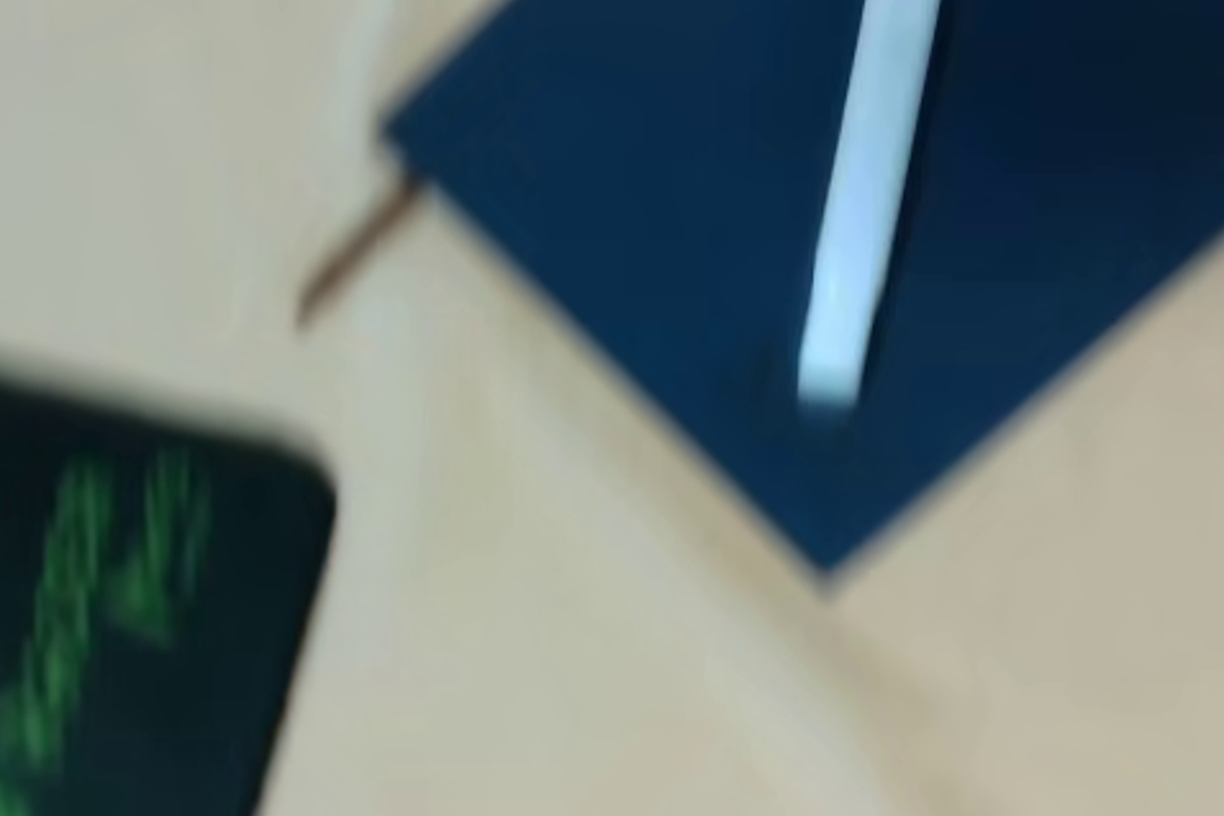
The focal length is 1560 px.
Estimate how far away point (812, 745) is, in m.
0.377
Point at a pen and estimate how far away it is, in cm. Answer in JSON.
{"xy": [881, 114], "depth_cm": 34.8}
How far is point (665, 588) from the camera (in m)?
0.379
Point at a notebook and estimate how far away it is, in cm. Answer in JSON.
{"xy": [1161, 139], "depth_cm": 34.9}
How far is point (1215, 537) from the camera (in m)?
0.361
